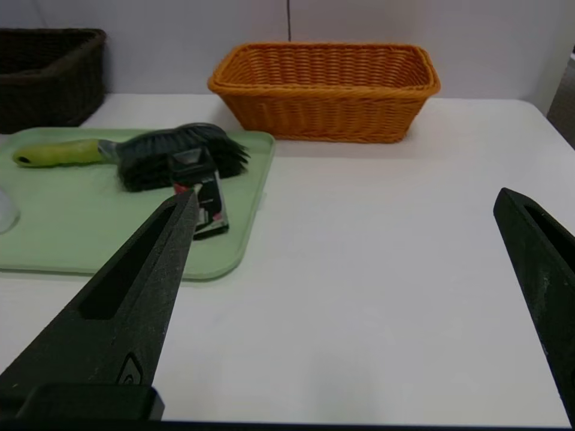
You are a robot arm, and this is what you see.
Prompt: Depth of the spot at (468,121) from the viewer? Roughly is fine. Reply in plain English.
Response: The depth is 0.57 meters.

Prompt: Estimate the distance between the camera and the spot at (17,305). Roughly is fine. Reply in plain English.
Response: It's about 0.34 meters away.

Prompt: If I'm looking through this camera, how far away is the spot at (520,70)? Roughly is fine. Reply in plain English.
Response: Estimated at 0.60 meters.

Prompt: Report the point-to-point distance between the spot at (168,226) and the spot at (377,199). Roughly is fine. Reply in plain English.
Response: Around 0.35 meters.

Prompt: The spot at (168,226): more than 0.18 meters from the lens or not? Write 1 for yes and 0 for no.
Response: 0

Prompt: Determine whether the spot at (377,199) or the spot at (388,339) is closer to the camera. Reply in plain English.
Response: The spot at (388,339), I think.

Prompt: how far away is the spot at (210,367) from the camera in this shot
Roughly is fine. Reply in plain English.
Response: About 0.29 meters from the camera.

